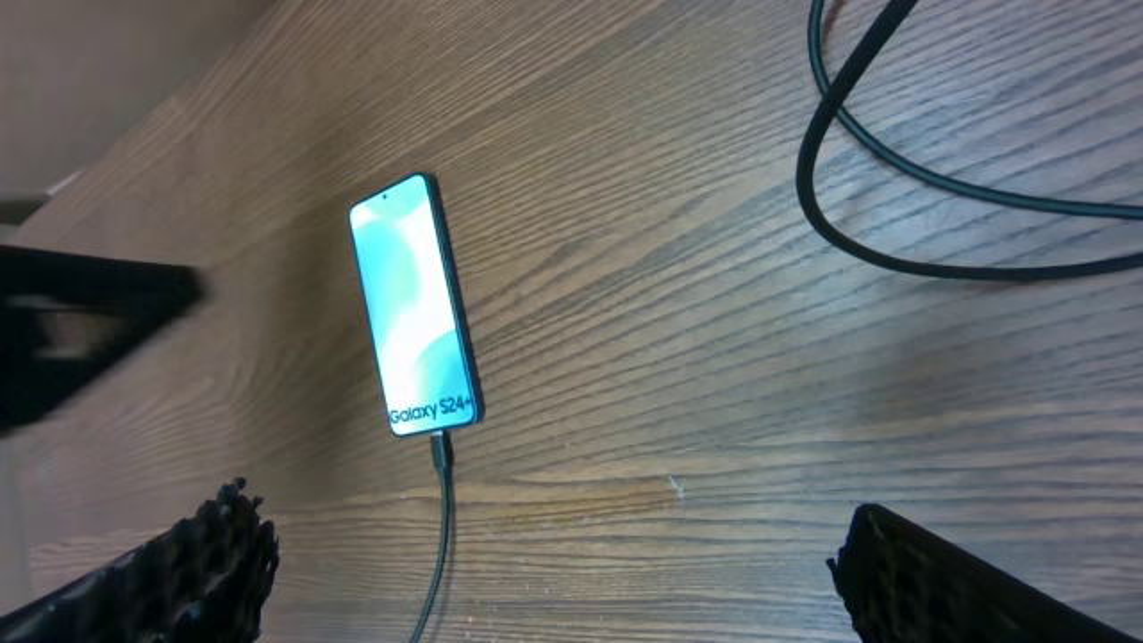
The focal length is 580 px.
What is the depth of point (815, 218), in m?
0.25
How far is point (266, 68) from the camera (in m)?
0.45
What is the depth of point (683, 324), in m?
0.29
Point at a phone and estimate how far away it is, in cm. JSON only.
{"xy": [422, 347], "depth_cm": 36.2}
